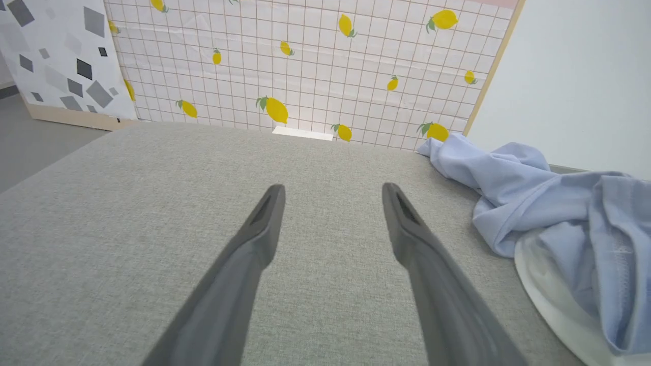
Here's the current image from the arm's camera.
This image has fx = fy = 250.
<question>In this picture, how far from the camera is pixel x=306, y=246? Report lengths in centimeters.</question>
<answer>roughly 21.6 centimeters</answer>
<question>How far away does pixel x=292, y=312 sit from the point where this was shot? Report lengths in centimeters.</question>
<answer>roughly 17.1 centimeters</answer>
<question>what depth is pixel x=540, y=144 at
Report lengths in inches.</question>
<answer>roughly 41.3 inches</answer>
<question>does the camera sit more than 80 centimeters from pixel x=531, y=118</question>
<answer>yes</answer>
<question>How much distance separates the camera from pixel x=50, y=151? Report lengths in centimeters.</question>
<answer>roughly 87.7 centimeters</answer>
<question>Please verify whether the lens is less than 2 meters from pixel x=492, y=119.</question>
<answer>yes</answer>
